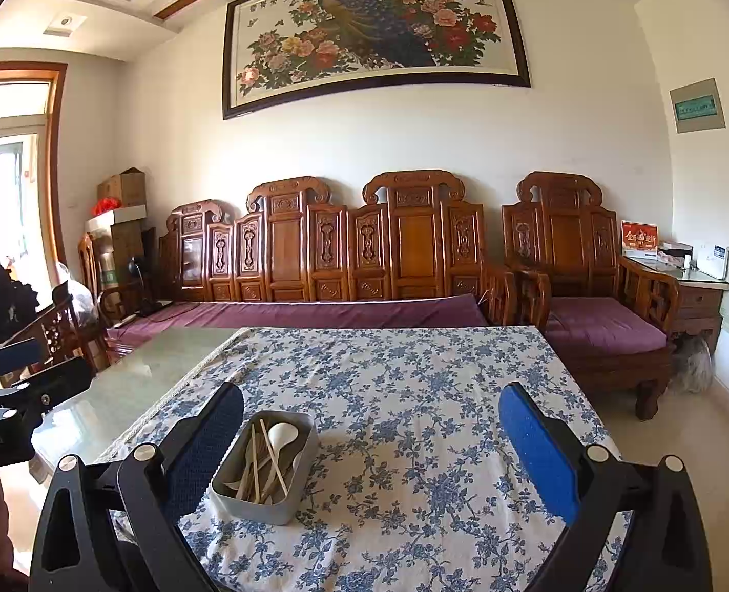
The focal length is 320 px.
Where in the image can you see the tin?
(263, 504)

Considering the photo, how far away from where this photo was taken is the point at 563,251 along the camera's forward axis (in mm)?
1397

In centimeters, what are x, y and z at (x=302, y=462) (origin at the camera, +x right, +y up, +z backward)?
(-9.6, -25.3, -42.7)

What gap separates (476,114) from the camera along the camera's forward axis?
54.79 inches

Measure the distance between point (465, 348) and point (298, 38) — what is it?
1.901 meters

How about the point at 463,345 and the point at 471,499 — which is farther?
the point at 463,345

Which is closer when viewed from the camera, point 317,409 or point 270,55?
point 317,409

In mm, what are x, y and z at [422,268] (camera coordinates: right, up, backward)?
(291, 138, -1569)

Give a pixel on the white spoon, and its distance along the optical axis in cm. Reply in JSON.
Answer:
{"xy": [284, 435], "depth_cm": 49.0}

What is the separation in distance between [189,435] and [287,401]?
2.034 ft

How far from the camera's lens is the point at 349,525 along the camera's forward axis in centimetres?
35.0

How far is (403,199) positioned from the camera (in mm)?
1561

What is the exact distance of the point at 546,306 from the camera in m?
0.936

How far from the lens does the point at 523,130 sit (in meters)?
1.358

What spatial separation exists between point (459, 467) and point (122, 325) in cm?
188.0

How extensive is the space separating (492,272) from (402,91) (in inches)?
42.30

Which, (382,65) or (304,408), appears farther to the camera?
(382,65)

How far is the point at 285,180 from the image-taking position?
5.448 feet

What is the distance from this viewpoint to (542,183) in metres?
1.380
